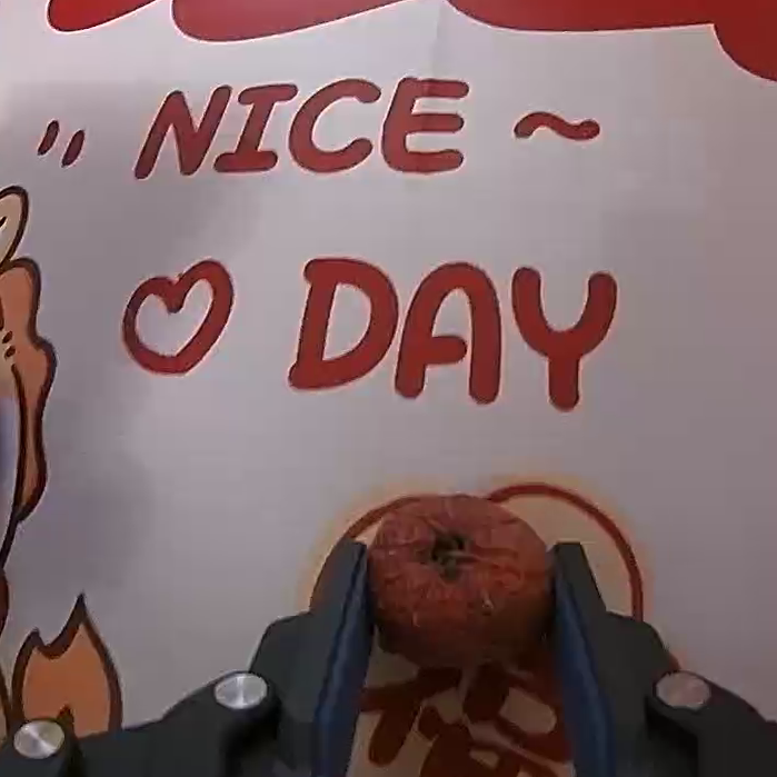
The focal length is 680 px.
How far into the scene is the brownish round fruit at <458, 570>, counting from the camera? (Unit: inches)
4.0
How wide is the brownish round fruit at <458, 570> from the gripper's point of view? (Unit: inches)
1.1
